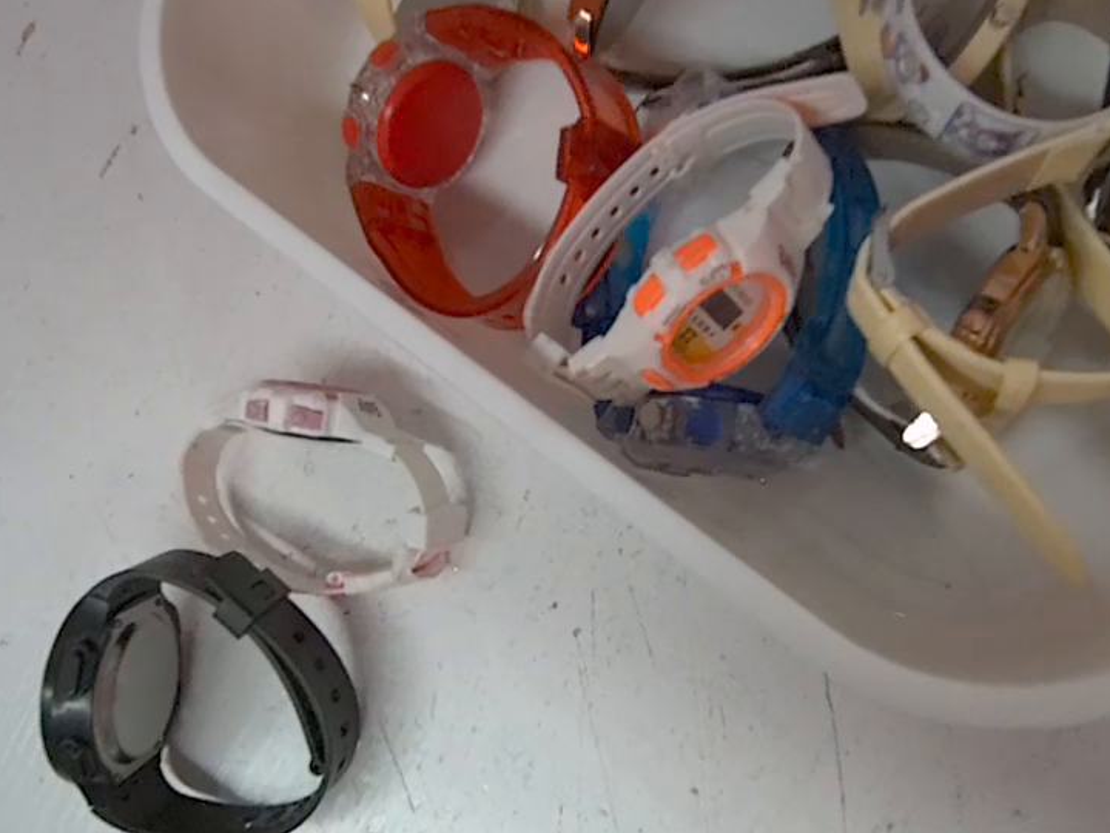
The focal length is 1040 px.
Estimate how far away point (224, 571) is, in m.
0.24
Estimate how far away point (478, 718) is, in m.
0.25
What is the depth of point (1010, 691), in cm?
15.5
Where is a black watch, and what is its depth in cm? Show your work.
Location: (122, 659)
Endpoints: (90, 806), (299, 610)
Span in the image = √((299 - 90)² + (806 - 610)²) = 287 px
True span ≈ 6.5 cm
Distance from the camera = focal length × true span / span in the image = 1040 × 6.5 / 287 = 23.6 cm
